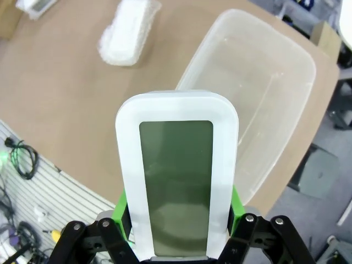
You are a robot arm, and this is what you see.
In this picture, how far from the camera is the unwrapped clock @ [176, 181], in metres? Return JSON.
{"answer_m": 0.109}
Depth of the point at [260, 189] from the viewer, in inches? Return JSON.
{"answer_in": 17.2}
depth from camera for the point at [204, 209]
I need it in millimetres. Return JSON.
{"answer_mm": 113}
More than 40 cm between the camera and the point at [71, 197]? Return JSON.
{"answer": true}
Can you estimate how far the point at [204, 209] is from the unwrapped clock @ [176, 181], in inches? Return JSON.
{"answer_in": 1.0}
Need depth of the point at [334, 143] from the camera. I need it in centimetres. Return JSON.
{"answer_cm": 126.9}
